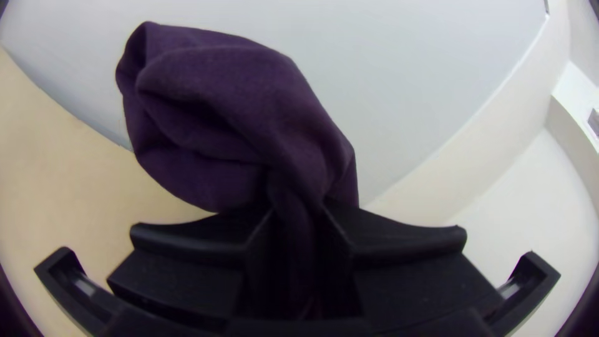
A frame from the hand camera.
Depth estimate for the spot at (400, 22), please.
(a) 54.5 cm (b) 90.1 cm (c) 33.0 cm (d) 19.9 cm

(c)

The spot at (479, 198) — depth?
(a) 45.5 cm (b) 139.5 cm (c) 244.3 cm (d) 79.6 cm

(d)

I'd like the distance from the camera to the spot at (277, 10).
(a) 61.2 cm (b) 14.3 cm (c) 126.8 cm (d) 29.5 cm

(d)

What depth does the camera see the spot at (441, 10) at?
(a) 45.0 cm (b) 30.9 cm (c) 65.5 cm (d) 21.2 cm

(b)

